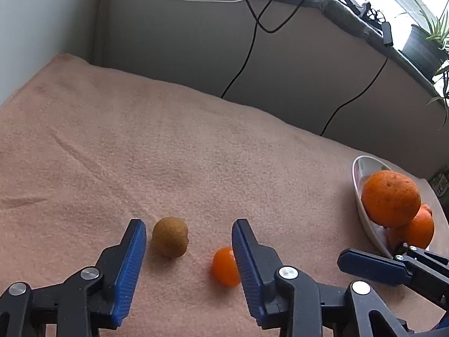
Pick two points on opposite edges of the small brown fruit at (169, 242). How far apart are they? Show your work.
Real size: about 3.0 cm
Endpoints: (169, 260), (170, 216)
Size in the image = sqrt((170 - 169)^2 + (260 - 216)^2) = 44 px
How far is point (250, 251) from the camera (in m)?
0.090
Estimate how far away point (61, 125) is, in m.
0.208
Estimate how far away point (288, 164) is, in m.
0.270
